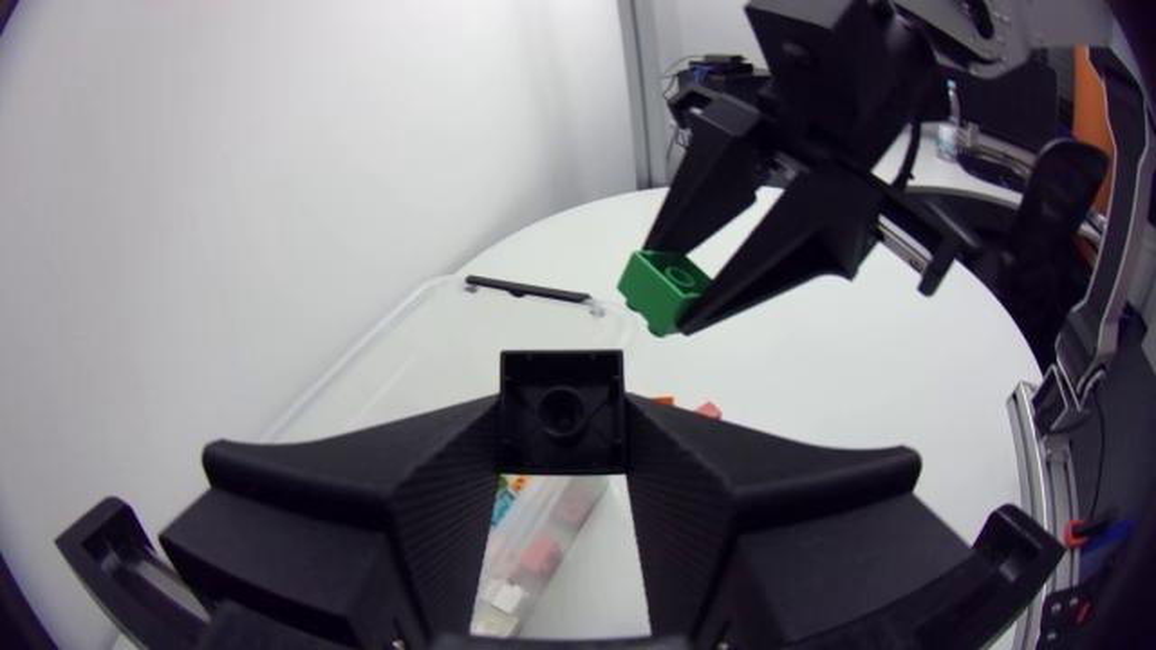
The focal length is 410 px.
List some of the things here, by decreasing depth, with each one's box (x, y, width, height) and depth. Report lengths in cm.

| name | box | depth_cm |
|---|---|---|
| clear plastic box | [262, 276, 374, 360] | 34.6 |
| red toy block | [520, 534, 42, 42] | 23.6 |

